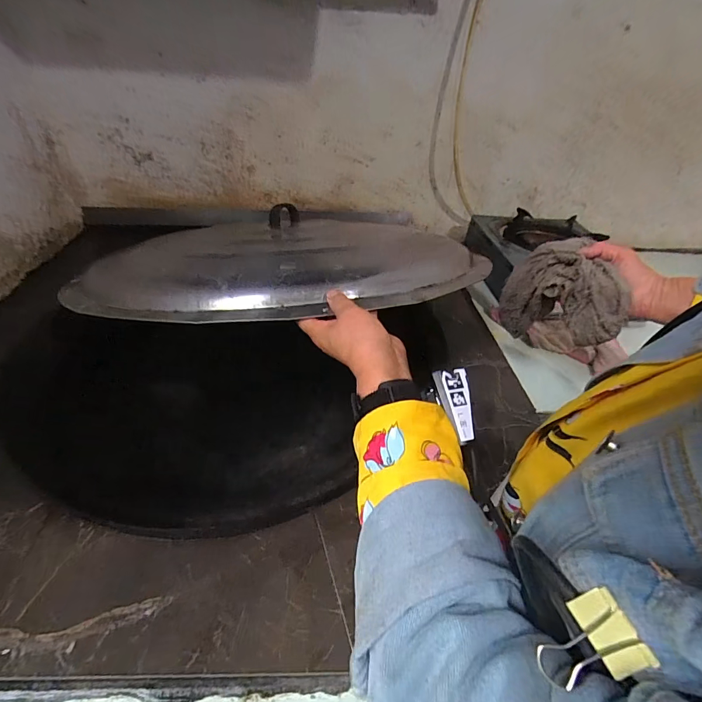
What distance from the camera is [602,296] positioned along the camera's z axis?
1.498 feet

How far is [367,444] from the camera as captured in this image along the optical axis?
290 millimetres

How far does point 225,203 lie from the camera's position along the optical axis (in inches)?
40.05

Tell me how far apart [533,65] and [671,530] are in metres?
1.05

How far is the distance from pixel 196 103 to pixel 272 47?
0.28 meters

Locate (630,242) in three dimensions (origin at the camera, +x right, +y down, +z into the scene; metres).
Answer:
(0.855, -0.331, 1.159)

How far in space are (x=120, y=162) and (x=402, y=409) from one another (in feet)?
3.39

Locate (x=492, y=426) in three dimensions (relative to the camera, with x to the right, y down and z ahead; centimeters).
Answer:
(21.2, 11.3, 57.0)

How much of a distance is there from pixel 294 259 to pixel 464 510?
342 mm

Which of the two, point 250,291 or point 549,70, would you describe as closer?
point 250,291

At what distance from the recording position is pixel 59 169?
3.037 feet

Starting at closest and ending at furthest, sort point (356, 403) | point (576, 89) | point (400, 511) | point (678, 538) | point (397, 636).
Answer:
point (678, 538)
point (397, 636)
point (400, 511)
point (356, 403)
point (576, 89)

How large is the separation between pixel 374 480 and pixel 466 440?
88 mm

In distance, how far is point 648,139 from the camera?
96.2 cm

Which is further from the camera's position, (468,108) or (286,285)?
(468,108)

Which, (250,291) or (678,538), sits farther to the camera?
(250,291)

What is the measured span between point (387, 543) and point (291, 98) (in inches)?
38.30

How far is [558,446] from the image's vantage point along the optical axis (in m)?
0.26

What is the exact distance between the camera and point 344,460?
0.56m

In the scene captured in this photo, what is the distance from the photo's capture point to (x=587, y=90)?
2.934 feet

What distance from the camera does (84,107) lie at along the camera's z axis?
87.3 centimetres

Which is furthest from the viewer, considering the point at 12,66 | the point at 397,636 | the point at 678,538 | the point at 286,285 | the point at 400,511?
the point at 12,66

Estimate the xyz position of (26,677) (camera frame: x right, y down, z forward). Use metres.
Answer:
(-0.281, 0.283, 0.329)
